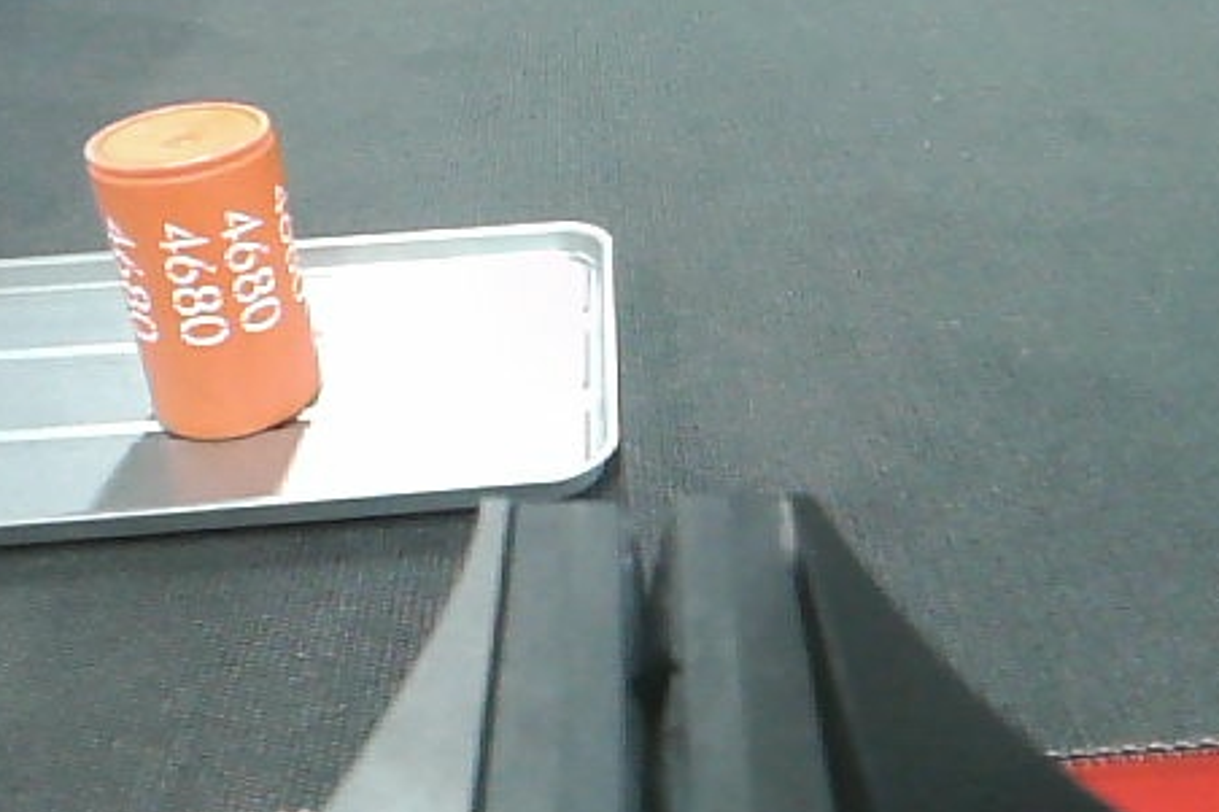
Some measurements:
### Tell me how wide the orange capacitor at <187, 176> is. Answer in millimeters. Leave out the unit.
44

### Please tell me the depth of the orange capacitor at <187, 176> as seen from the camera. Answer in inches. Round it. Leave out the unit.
13

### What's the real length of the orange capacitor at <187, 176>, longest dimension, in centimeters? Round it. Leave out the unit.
9

